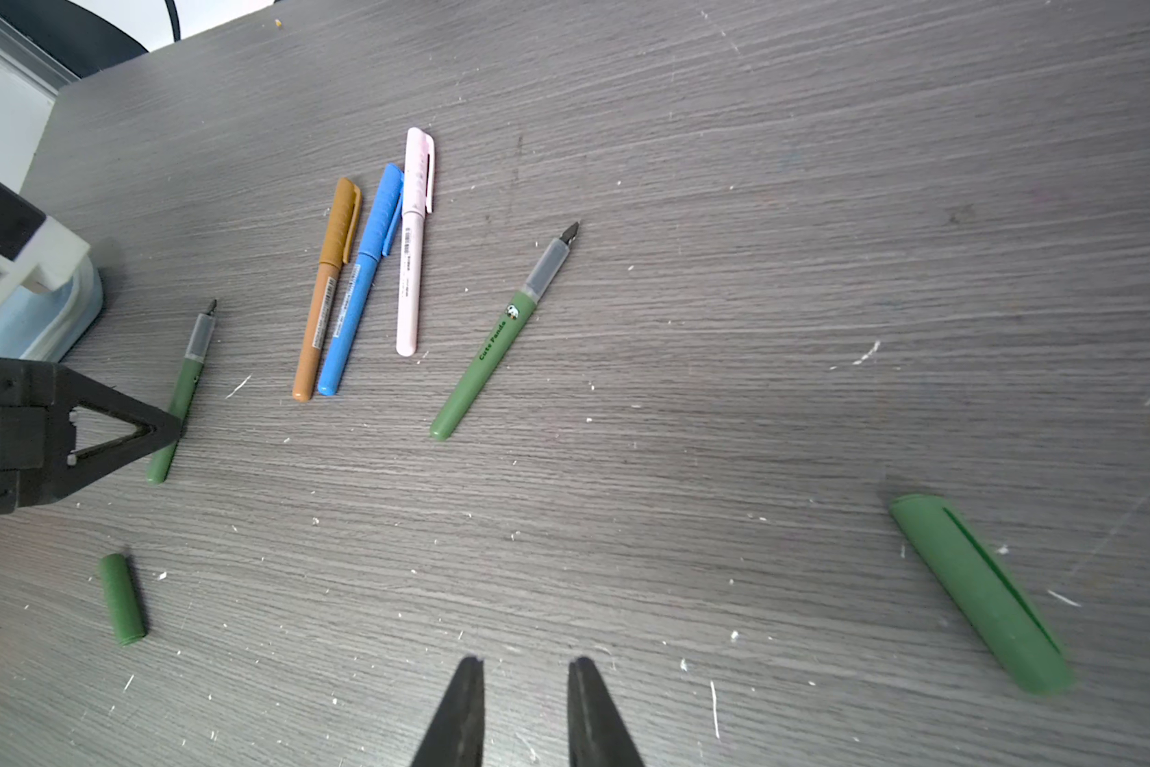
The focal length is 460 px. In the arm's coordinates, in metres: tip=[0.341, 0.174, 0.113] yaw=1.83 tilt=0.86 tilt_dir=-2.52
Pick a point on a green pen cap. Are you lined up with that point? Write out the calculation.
Green pen cap: pixel (1003, 615)
Going straight down, the gripper lands at: (632, 633)
Error right in the image ≈ 0.112 m
Error up in the image ≈ 0.010 m
Image right, in the arm's axes = (cos(yaw), sin(yaw)) = (cos(1.83), sin(1.83)) = (-0.256, 0.967)
Image up, in the arm's axes = (-sin(yaw), cos(yaw)) = (-0.967, -0.256)
Move = error right * image right + error up * image up = 0.112 * (-0.256, 0.967) + 0.010 * (-0.967, -0.256) = (-0.038, 0.106) m
Target = tip + move = (0.341, 0.174) + (-0.038, 0.106) = (0.303, 0.280) m
Length of the move = sqrt((-0.038)^2 + 0.106^2) = 0.113 m
Lined up (within 0.02 m)? 0.113 >= 0.02, so no
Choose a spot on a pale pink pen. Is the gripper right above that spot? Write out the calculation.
Pale pink pen: pixel (418, 184)
Going straight down, the gripper lands at: (632, 633)
Error right in the image ≈ -0.111 m
Error up in the image ≈ 0.229 m
Image right, in the arm's axes = (cos(yaw), sin(yaw)) = (cos(1.83), sin(1.83)) = (-0.256, 0.967)
Image up, in the arm's axes = (-sin(yaw), cos(yaw)) = (-0.967, -0.256)
Move = error right * image right + error up * image up = -0.111 * (-0.256, 0.967) + 0.229 * (-0.967, -0.256) = (-0.193, -0.166) m
Target = tip + move = (0.341, 0.174) + (-0.193, -0.166) = (0.148, 0.008) m
Length of the move = sqrt((-0.193)^2 + (-0.166)^2) = 0.255 m
Lined up (within 0.02 m)? 0.255 >= 0.02, so no
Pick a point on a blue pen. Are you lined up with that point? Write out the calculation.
Blue pen: pixel (377, 241)
Going straight down, the gripper lands at: (632, 633)
Error right in the image ≈ -0.140 m
Error up in the image ≈ 0.199 m
Image right, in the arm's axes = (cos(yaw), sin(yaw)) = (cos(1.83), sin(1.83)) = (-0.256, 0.967)
Image up, in the arm's axes = (-sin(yaw), cos(yaw)) = (-0.967, -0.256)
Move = error right * image right + error up * image up = -0.140 * (-0.256, 0.967) + 0.199 * (-0.967, -0.256) = (-0.157, -0.186) m
Target = tip + move = (0.341, 0.174) + (-0.157, -0.186) = (0.184, -0.012) m
Length of the move = sqrt((-0.157)^2 + (-0.186)^2) = 0.243 m
Lined up (within 0.02 m)? 0.243 >= 0.02, so no
